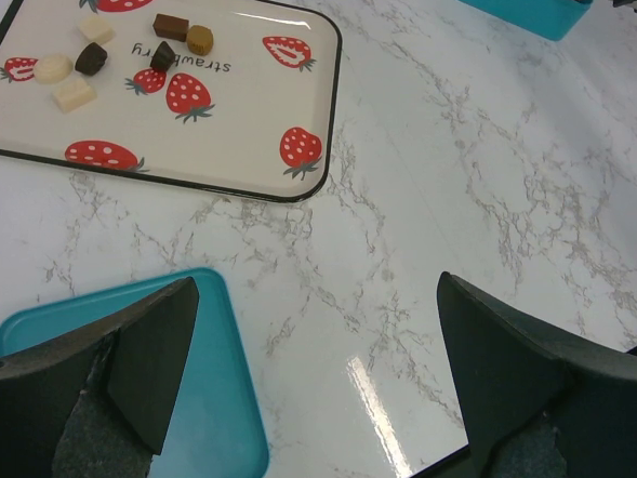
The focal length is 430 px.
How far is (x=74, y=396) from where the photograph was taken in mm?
76

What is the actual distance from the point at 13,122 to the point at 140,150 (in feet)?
0.40

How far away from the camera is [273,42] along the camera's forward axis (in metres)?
0.50

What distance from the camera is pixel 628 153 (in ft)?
1.79

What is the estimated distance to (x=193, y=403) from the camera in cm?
34.8

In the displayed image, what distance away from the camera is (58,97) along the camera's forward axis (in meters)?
0.41

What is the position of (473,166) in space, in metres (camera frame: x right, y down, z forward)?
(0.180, -0.085, 0.491)

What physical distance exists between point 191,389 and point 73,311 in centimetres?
12.1

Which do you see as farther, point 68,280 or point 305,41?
point 305,41

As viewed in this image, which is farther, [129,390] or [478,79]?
[478,79]

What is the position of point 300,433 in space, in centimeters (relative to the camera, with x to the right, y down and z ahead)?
(-1.5, 16.3, 35.7)

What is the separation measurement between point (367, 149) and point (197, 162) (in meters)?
0.18

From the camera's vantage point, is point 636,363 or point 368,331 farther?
point 368,331

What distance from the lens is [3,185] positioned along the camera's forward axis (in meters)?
0.39

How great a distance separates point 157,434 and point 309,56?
47.3 cm

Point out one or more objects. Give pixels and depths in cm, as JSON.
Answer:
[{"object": "teal lid", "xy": [201, 407], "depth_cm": 34.9}, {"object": "tray", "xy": [237, 151], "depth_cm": 43.9}]

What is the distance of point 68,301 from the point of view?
1.173 feet

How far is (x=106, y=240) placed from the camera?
0.39 metres
